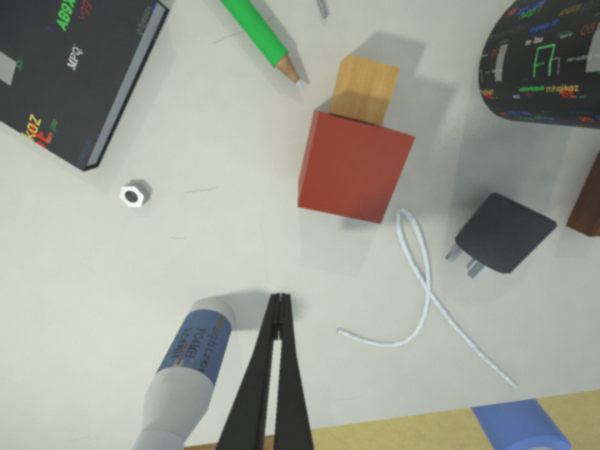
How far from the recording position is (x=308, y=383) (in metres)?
0.307

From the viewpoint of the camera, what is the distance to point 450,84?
16.8 cm

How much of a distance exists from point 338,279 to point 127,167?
0.644ft

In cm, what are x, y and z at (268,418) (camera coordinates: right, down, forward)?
(-4.2, 25.8, 33.9)

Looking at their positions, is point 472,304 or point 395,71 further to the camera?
point 472,304

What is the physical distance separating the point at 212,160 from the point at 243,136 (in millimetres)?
30

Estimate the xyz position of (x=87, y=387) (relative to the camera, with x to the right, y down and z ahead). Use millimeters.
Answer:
(-259, 197, 310)

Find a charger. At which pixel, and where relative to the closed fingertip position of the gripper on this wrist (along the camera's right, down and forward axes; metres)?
(500, 236), offset (0.149, -0.039, 0.020)

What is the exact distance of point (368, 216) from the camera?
15.3 centimetres

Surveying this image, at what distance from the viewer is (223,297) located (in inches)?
9.77

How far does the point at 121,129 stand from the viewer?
0.592 feet

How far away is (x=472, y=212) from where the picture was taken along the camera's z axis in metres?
0.208

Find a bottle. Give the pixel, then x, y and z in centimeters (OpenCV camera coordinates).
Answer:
(186, 377), at (-8.0, 10.7, 17.8)

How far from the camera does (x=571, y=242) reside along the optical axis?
22.1 cm

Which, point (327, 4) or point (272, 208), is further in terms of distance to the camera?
point (272, 208)

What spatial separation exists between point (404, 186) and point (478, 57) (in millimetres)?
90

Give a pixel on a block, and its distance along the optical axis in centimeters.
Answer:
(351, 167), 14.0 centimeters

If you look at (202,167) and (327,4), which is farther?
(202,167)

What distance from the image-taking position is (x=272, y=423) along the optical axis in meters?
0.345

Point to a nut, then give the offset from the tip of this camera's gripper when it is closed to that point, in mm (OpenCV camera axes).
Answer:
(130, 197), offset (-121, -68, 44)

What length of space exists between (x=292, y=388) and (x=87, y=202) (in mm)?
214
